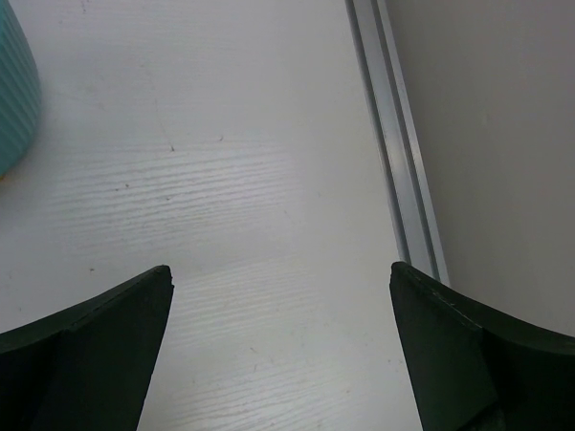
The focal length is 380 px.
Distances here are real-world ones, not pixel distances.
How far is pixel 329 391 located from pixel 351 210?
5.75 inches

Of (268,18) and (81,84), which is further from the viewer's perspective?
(268,18)

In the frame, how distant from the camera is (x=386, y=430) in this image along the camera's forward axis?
299 millimetres

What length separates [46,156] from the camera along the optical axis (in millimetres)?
247

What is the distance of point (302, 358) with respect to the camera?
0.936 feet

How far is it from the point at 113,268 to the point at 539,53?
34.9 centimetres

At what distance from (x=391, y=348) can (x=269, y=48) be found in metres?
0.273

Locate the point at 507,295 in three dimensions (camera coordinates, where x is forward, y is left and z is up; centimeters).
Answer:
(33.3, -19.8, -7.2)

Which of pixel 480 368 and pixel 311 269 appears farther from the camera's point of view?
pixel 311 269

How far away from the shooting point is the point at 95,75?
10.51 inches

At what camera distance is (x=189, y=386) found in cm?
25.5

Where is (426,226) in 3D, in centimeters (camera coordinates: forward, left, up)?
(36.9, -13.7, -1.1)

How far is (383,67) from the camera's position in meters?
0.383

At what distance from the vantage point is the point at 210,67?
299mm

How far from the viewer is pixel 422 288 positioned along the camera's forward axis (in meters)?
0.112

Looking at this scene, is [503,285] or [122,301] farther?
[503,285]

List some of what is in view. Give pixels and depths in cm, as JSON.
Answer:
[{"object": "grey metal rail", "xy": [392, 162], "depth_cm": 35.8}]

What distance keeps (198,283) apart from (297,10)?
25.1 centimetres
